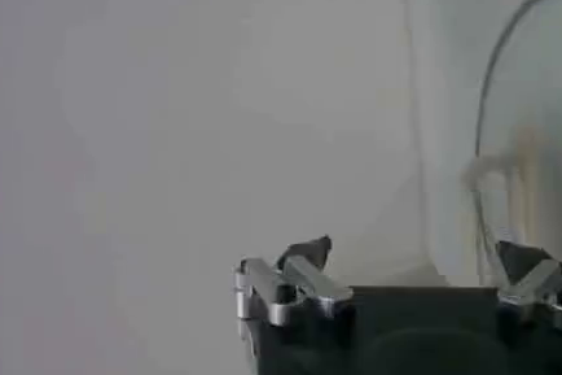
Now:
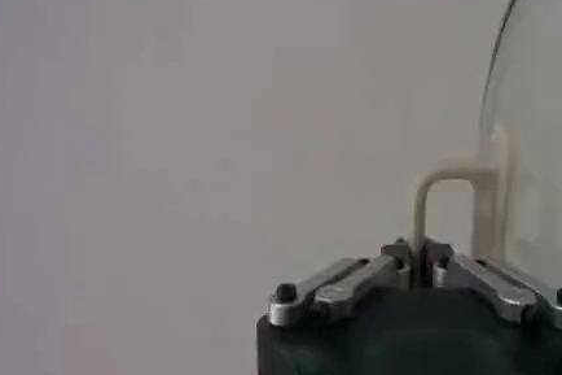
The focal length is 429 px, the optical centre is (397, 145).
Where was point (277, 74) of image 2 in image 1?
out of view
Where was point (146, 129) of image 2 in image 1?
out of view
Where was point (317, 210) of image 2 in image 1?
[65, 214]
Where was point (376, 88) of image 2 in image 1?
[108, 80]
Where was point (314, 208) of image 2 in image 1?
[59, 212]
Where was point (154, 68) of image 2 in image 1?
out of view
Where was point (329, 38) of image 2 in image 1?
[48, 33]
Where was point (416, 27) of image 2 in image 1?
[140, 17]
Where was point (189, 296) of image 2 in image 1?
out of view
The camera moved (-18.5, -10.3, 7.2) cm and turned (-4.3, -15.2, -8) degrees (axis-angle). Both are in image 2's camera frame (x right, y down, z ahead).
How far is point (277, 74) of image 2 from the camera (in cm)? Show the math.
In image 1: out of view, so can't triangulate
Estimated depth ≈ 60.0 cm
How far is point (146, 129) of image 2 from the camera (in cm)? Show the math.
In image 1: out of view, so can't triangulate
Estimated depth ≈ 63.5 cm
